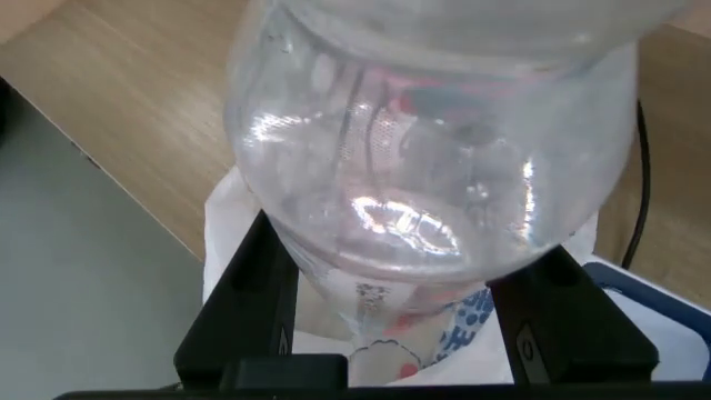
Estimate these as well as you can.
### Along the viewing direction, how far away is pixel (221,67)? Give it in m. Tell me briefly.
It's roughly 0.442 m from the lens.

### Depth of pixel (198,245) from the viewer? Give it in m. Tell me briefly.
About 0.332 m.

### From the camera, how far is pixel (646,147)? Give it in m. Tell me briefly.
Close to 0.339 m.

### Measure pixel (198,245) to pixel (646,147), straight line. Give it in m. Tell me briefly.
Approximately 0.428 m.

